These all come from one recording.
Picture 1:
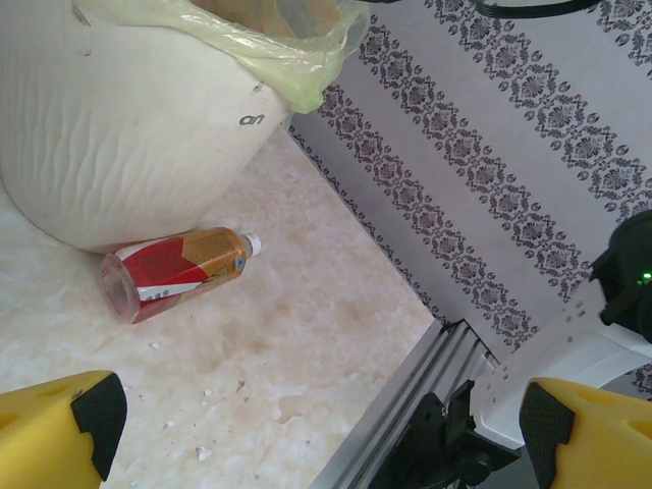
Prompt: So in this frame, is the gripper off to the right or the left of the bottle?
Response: right

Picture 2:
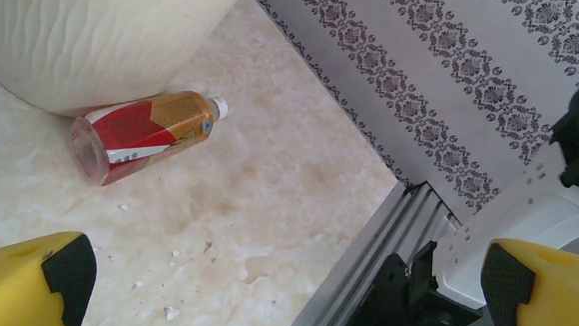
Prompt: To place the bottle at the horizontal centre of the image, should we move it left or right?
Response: right

